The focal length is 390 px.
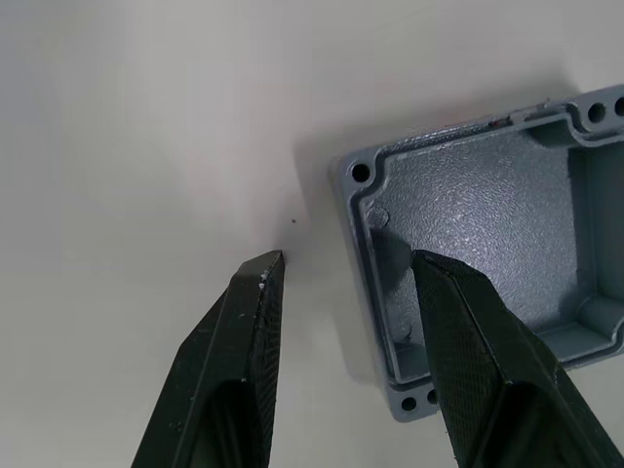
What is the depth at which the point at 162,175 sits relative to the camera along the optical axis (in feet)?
0.315

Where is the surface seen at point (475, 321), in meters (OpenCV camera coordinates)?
(0.027, 0.015, 0.064)

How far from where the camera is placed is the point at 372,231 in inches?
3.97

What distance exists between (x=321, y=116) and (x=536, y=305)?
0.264ft

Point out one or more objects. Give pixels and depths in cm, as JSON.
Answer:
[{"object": "lid", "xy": [487, 234], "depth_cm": 10.3}]

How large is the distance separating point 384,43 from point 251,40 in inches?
1.32

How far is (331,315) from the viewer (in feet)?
0.345

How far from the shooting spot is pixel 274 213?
0.329ft

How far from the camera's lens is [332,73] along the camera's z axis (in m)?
0.097

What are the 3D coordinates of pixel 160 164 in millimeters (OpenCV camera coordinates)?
(-38, -17, 96)

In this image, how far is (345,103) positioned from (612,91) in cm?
6.3

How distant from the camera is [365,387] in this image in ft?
0.358

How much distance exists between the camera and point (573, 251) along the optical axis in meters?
0.107

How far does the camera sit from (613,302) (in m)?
0.104

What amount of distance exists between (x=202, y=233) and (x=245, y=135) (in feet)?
0.090
